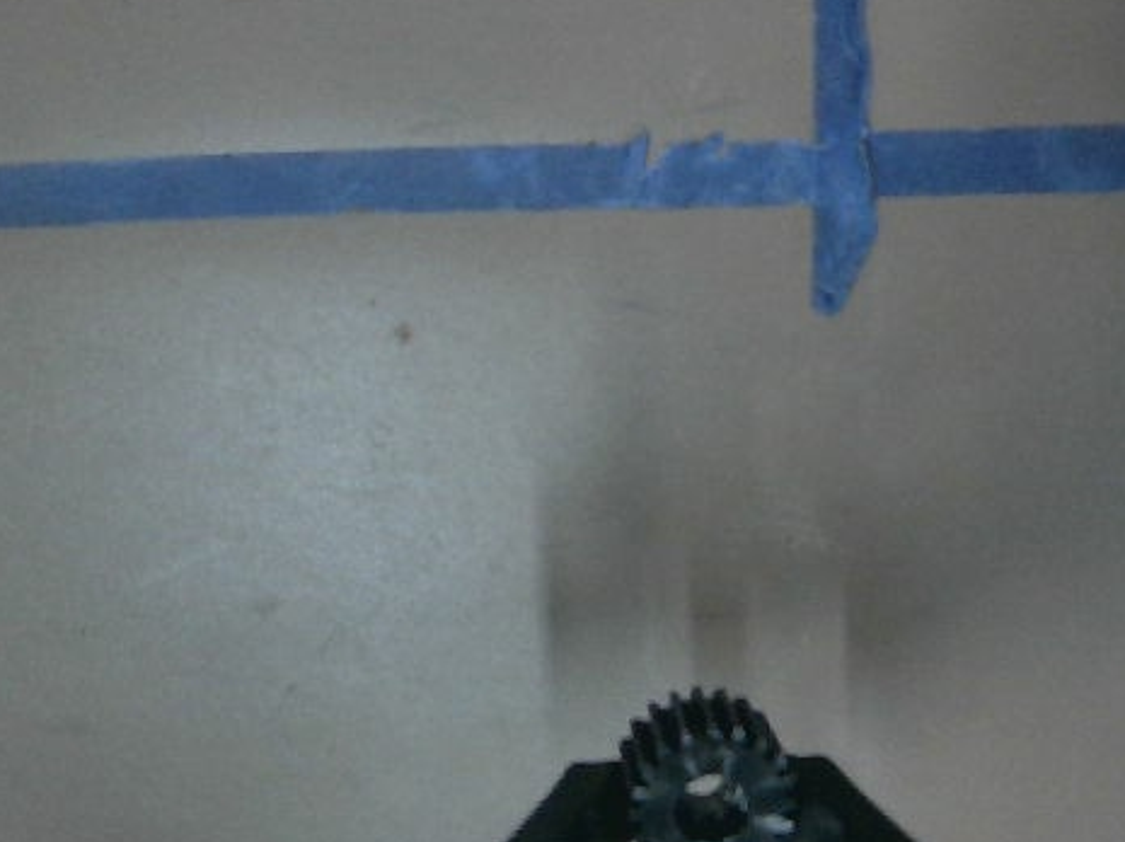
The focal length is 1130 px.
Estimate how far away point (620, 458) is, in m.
0.182
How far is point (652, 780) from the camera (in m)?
0.139
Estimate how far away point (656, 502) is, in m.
0.182
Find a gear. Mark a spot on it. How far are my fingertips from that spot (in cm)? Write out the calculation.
Where the fingertips would meet: at (695, 814), depth ≈ 16.0 cm
Gear: at (707, 770), depth ≈ 13.9 cm
Ahead = object depth − fingertip depth = 13.9 − 16.0 = -2.1 cm
Right of the fingertips ≈ 0.0 cm
Down from the fingertips ≈ -1.3 cm
Total distance = √(ahead² + right² + down²) = √((-2.1)² + 0.0² + (-1.3)²) = 2.5 cm
